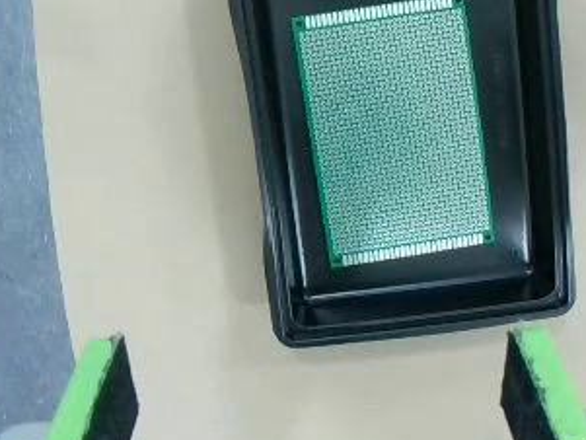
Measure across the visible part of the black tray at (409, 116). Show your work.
Real size ≈ 13.3 cm
Edge pixels: (255, 134), (561, 100)
Apparent size = √((561 − 255)² + (134 − 100)²) = 308 px
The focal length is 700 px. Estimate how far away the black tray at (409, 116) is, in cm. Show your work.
Depth = focal length × real size ÷ apparent size = 700 × 13.3 ÷ 308 = 30.2 cm
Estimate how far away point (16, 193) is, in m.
1.219
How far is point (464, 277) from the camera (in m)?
0.331
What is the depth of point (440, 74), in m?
0.318
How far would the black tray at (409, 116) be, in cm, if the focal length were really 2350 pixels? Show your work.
Depth = focal length × real size ÷ apparent size = 2350 × 13.3 ÷ 308 = 101.5 cm
